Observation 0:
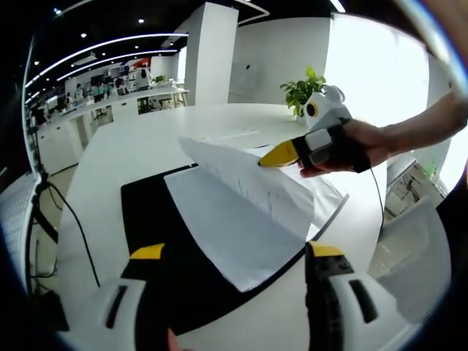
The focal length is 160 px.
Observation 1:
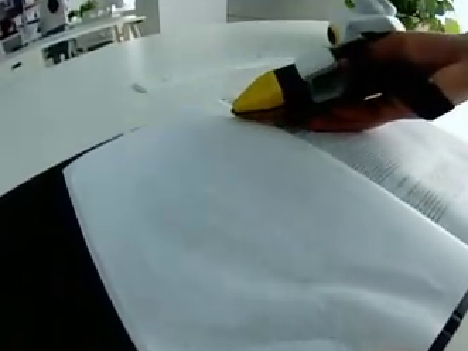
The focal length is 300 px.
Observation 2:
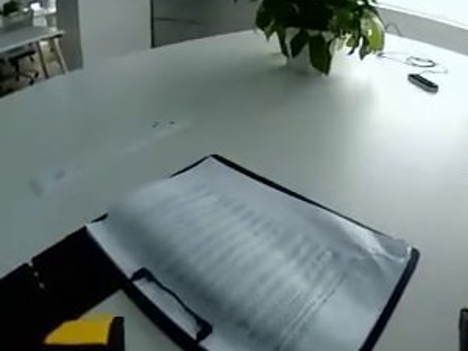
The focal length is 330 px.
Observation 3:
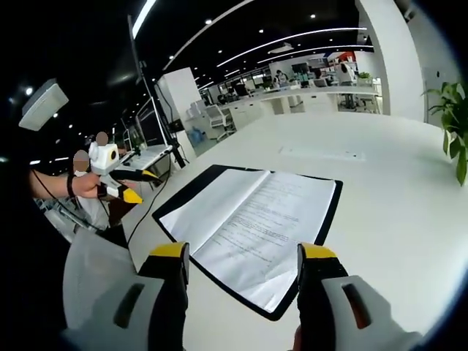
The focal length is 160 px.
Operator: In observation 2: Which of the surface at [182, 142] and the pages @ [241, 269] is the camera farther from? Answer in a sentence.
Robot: Between the surface at [182, 142] and the pages @ [241, 269], the more distant from the lens is the surface at [182, 142].
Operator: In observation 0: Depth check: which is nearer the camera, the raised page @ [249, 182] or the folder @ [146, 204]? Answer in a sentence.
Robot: Of the raised page @ [249, 182] and the folder @ [146, 204], the one in front from the camera's view is the raised page.
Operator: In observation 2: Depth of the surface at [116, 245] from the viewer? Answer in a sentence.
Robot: The camera's distance to the surface at [116, 245] comes out to 0.329 meters.
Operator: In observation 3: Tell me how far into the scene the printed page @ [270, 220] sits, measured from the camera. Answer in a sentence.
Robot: The printed page @ [270, 220] sits 0.289 meters from the camera.
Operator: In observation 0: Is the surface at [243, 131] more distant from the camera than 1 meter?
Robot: No
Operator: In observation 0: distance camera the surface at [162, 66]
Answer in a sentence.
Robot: The surface at [162, 66] is at a depth of 5.033 meters.
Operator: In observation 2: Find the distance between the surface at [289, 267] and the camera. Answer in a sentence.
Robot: The surface at [289, 267] lies at roughly 0.303 meters from the camera.
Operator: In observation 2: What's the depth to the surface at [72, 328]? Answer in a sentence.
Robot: Along the camera's viewing axis, the surface at [72, 328] is 0.093 meters out.
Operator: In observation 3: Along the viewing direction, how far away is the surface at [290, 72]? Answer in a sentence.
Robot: The range from the camera to the surface at [290, 72] is 4.457 meters.
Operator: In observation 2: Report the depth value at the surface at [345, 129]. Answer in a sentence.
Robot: The camera is separated from the surface at [345, 129] by 0.566 meters.
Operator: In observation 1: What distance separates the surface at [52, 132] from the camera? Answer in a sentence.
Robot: Judging by eye, the surface at [52, 132] is 0.336 meters from the camera.
